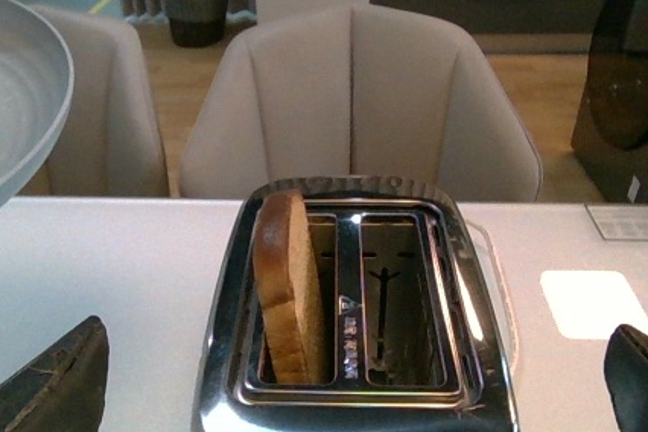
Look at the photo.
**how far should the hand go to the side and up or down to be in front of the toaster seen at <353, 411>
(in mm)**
14 right, 151 down

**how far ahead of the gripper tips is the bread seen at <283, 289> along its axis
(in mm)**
171

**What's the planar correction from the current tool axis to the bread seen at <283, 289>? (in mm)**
20 left, 123 down

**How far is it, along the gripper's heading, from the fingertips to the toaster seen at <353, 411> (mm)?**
118

